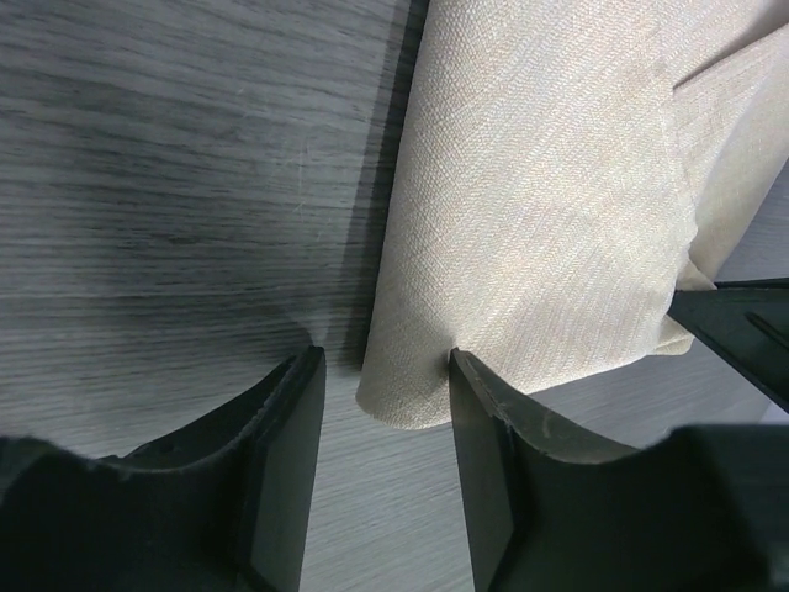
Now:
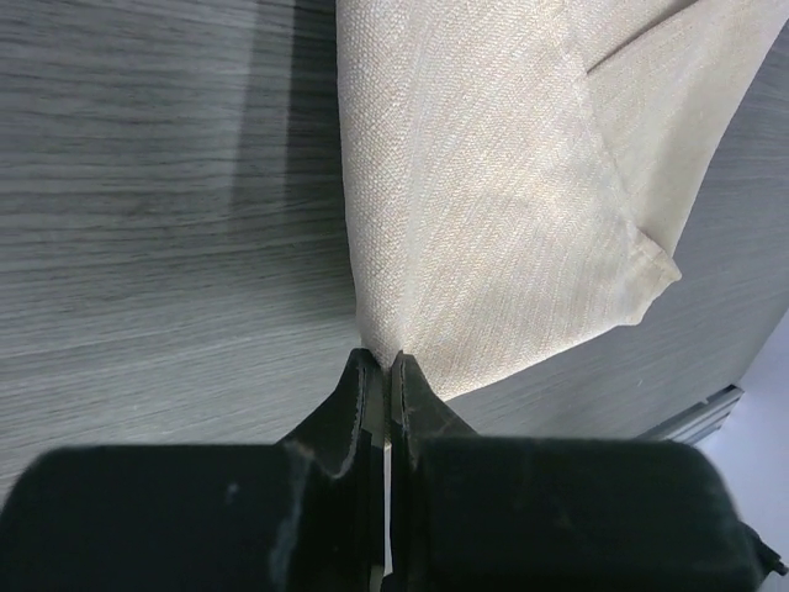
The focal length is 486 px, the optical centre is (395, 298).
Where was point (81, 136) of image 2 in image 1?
[186, 28]
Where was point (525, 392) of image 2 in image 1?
hidden
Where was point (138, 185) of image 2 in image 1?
[234, 104]
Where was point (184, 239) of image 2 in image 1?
[269, 181]
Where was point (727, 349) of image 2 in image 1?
[743, 405]
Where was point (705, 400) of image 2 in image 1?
hidden
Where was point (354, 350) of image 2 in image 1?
on the gripper
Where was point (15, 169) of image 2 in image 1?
[105, 53]
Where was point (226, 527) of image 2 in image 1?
on the gripper
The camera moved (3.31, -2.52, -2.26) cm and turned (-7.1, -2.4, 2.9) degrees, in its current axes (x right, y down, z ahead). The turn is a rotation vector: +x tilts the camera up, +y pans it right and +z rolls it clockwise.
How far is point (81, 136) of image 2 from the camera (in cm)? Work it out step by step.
Same point in image 1: (186, 28)
Lens distortion: small
Corrected for the turn = (186, 28) rotated by (7.1, 2.4, -2.9) degrees = (178, -39)
Parallax in y = -39 − 136 = -175 px
Pixels from centre = -39 − 298 = -337 px
Depth = (focal length × move down − pixels from centre × move ahead) ÷ parallax = (486 × (-2.52) − (-337) × (-2.26)) ÷ (-175) = (-1224.72 − 761.62) ÷ (-175) = -1986.34 ÷ (-175) = 11.4 cm
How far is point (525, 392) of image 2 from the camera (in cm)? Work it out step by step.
Same point in image 1: hidden, so can't triangulate
Depth ≈ 31.5 cm
